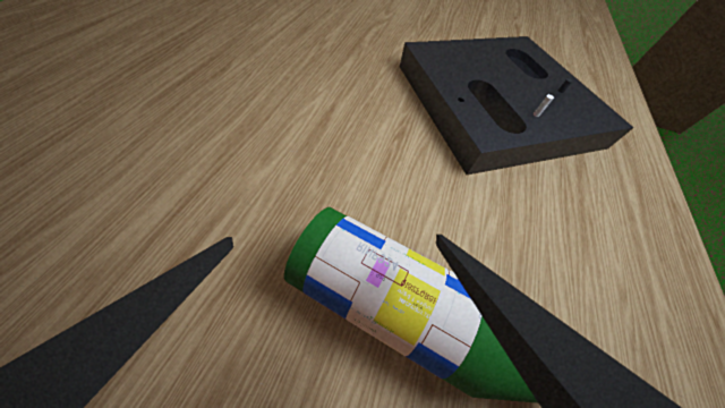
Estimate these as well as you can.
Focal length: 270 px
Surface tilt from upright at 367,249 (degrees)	81 degrees
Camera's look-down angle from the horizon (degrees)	57 degrees
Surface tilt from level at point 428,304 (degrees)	12 degrees
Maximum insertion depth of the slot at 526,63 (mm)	11 millimeters
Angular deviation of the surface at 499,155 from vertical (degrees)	1 degree
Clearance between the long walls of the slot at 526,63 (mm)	36 millimeters
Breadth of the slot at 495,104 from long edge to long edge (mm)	35 millimeters
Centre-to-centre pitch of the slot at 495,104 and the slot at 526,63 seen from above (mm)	120 millimeters
